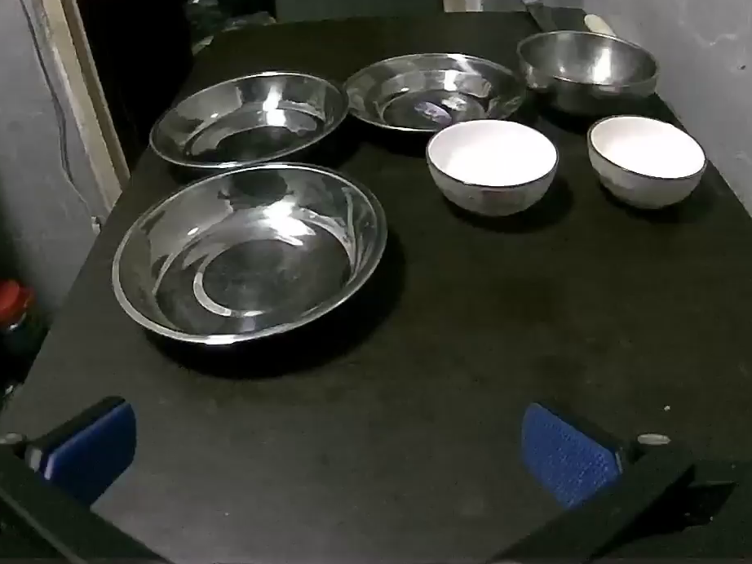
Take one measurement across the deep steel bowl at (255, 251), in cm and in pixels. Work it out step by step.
Physical span ≈ 16.5 cm
Opposite edges: (113, 285), (385, 222)
Span in pixels = sqrt((385 - 113)^2 + (285 - 222)^2) = 279 px
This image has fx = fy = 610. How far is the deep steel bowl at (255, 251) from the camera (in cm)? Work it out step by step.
Depth = focal length * physical span / span in pixels = 610 * 16.5 / 279 = 36.1 cm
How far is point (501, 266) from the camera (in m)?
0.360
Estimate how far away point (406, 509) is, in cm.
24.8
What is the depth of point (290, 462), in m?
0.275
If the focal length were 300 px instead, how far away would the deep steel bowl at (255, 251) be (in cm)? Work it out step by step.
Depth = focal length * physical span / span in pixels = 300 * 16.5 / 279 = 17.7 cm
